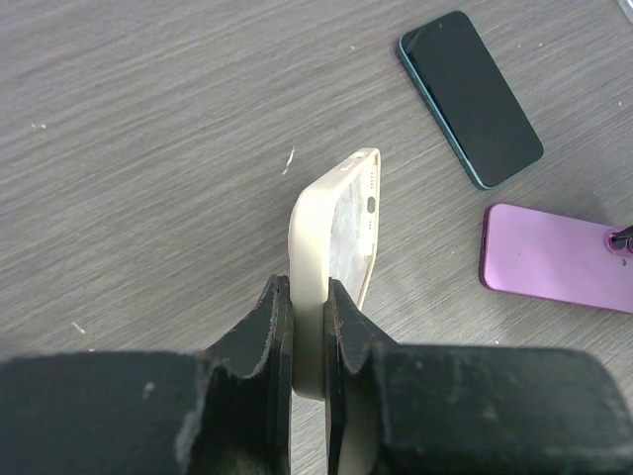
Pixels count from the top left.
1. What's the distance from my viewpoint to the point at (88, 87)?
About 28.0 centimetres
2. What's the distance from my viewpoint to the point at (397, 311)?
About 29.2 centimetres
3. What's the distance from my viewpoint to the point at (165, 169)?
About 28.1 centimetres
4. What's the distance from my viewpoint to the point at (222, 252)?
About 27.9 centimetres
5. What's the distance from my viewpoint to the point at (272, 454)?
About 7.3 centimetres
